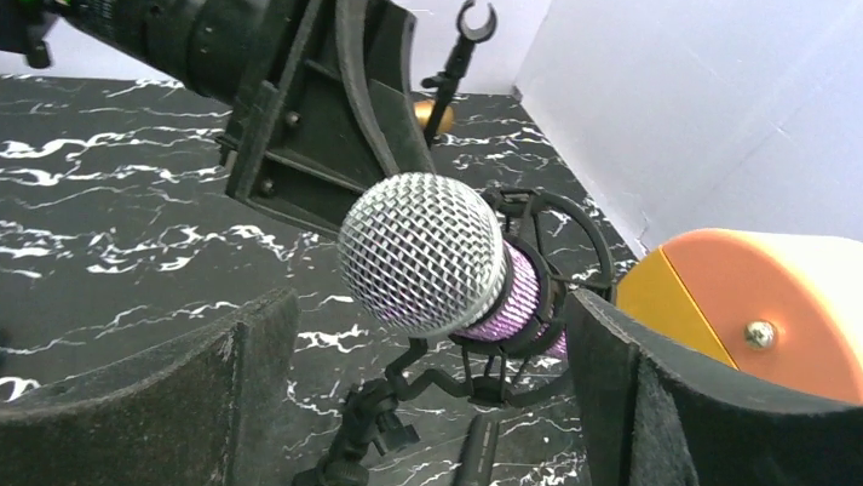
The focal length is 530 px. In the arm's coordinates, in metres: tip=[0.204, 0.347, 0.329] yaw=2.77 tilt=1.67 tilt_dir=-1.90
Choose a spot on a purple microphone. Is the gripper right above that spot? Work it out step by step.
Purple microphone: at (429, 262)
Where the gripper would land: (429, 299)
Offset right in the picture ≈ -0.005 m
Offset up in the picture ≈ 0.001 m
Picture right, in the arm's axes = (cos(yaw), sin(yaw)) = (cos(2.77), sin(2.77)) = (-0.932, 0.363)
Picture up, in the arm's axes = (-sin(yaw), cos(yaw)) = (-0.363, -0.932)
Move = offset right × picture right + offset up × picture up = -0.005 × (-0.932, 0.363) + 0.001 × (-0.363, -0.932) = (0.004, -0.003) m
Target = tip + move = (0.204, 0.347) + (0.004, -0.003) = (0.208, 0.344) m
Distance to move = √(0.004² + (-0.003)²) = 0.005 m
Lined up (within 0.02 m)? 0.005 < 0.02, so yes
